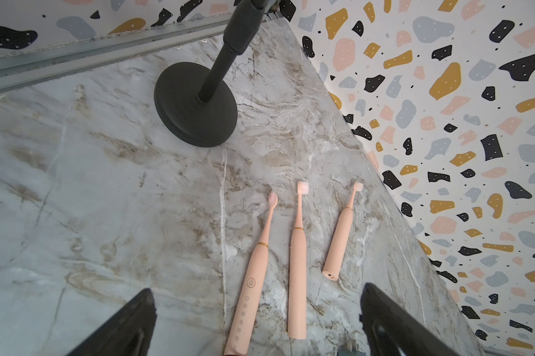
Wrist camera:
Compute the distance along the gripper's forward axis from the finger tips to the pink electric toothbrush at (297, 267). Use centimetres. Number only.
14.6

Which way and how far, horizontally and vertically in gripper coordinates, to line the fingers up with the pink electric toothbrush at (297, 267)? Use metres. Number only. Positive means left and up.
[-0.061, -0.146]

